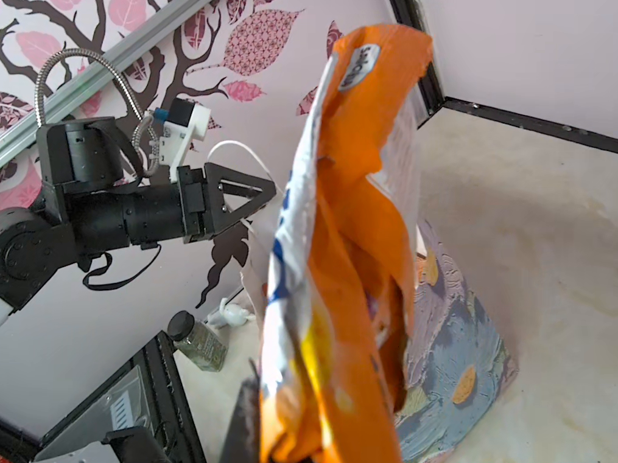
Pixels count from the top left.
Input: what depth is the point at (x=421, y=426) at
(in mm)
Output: 398 mm
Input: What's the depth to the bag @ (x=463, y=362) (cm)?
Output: 39.3 cm
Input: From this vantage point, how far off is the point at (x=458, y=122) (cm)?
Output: 81.4 cm
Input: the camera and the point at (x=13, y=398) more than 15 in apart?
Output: Yes
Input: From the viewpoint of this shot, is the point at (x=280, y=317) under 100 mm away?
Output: Yes
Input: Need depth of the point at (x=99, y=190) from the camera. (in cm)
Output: 37.8 cm
